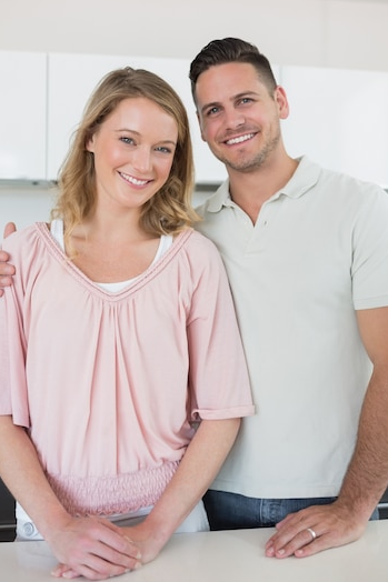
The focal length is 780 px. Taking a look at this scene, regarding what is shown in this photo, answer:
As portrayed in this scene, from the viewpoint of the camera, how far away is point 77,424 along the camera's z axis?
4.62 ft

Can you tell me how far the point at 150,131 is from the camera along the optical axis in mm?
1521

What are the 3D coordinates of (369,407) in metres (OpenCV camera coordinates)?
(0.37, 0.24, 1.62)

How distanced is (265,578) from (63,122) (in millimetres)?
2087

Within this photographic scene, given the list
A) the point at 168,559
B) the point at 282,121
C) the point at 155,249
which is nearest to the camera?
the point at 168,559

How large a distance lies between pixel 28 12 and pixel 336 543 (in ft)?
8.69

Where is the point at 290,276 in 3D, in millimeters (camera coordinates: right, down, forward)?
(203, -31, 1626)

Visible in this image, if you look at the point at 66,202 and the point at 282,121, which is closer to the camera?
the point at 66,202

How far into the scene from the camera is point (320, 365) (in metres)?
1.61

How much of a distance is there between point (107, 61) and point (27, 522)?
1952 millimetres

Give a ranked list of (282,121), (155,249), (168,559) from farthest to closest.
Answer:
(282,121), (155,249), (168,559)

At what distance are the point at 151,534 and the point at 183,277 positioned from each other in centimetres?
48

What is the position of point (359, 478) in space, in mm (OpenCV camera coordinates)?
(336, 380, 1574)

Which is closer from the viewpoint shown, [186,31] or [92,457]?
[92,457]

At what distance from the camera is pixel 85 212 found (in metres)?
1.61

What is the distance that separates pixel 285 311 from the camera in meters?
1.61

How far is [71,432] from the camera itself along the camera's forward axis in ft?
4.64

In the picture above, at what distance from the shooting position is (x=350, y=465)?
1.60 m

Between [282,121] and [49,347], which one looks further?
[282,121]

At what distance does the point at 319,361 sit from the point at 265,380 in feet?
0.40

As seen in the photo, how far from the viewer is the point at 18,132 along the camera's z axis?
2.87 metres

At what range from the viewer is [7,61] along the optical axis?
2.85 m

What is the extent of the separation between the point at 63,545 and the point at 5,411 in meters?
0.29
